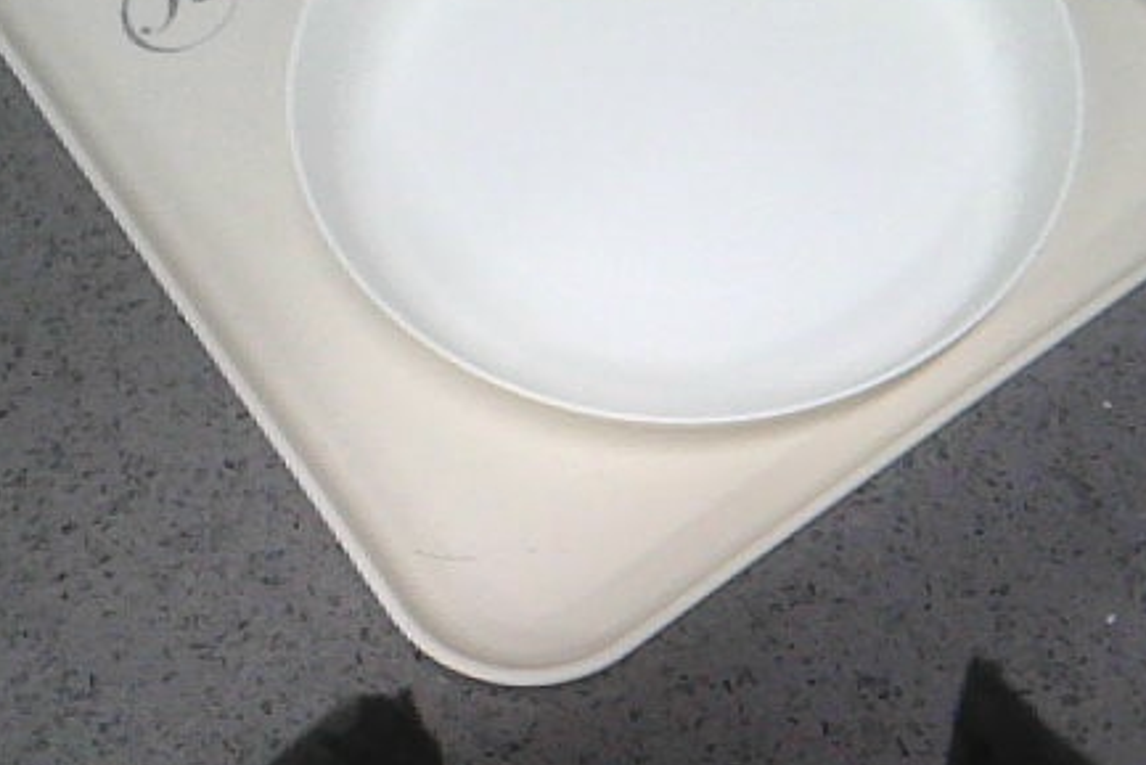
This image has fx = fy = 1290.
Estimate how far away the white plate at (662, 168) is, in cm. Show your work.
True size ≈ 17.7 cm
Edge pixels: (300, 170), (1070, 170)
Size in the image = 1070 - 300 = 770 px
Distance = focal length × true size / size in the image = 1290 × 17.7 / 770 = 29.7 cm
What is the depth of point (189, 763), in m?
0.26
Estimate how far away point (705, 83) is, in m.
0.33
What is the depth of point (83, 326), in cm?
30.2
